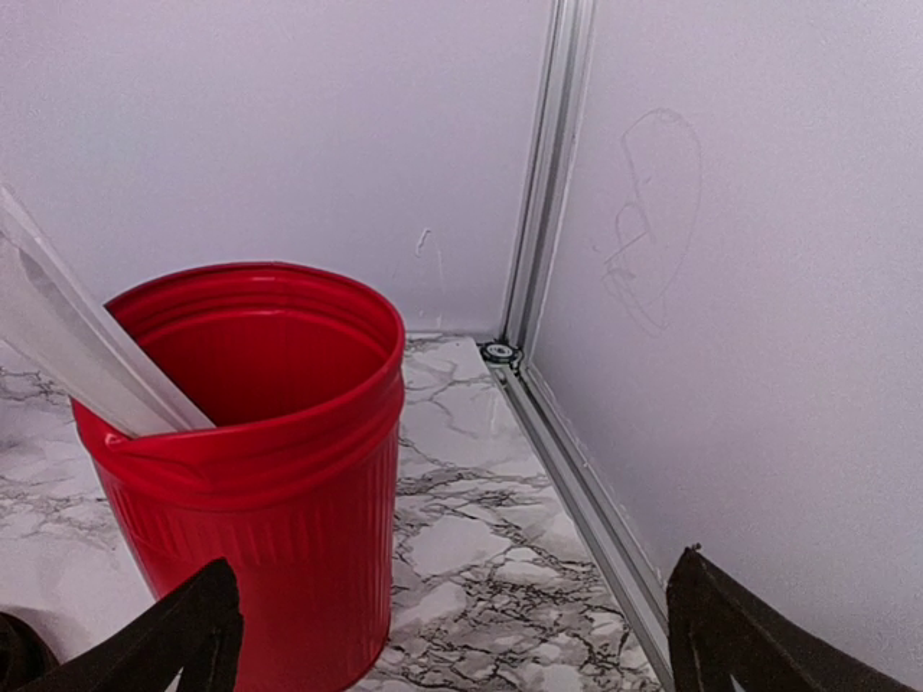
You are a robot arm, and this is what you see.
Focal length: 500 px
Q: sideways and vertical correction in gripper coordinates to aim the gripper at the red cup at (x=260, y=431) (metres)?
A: It's 0.041 metres left and 0.027 metres up in the gripper's frame.
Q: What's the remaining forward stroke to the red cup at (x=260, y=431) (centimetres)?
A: Still 1.9 centimetres.
